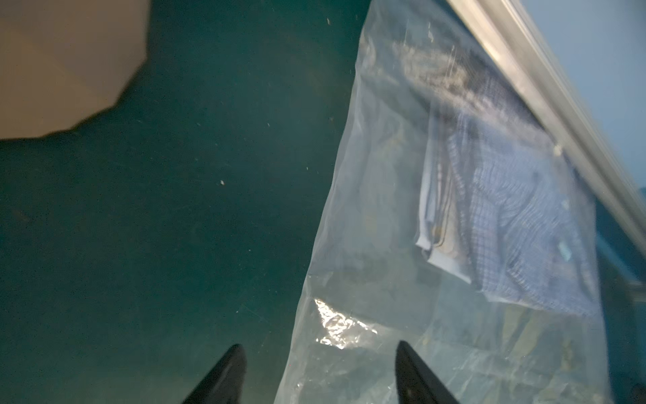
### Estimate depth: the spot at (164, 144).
about 13.6 cm

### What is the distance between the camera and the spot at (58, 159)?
about 11.4 cm

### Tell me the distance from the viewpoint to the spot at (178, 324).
about 12.7 cm

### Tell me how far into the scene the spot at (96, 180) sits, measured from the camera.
about 11.9 cm

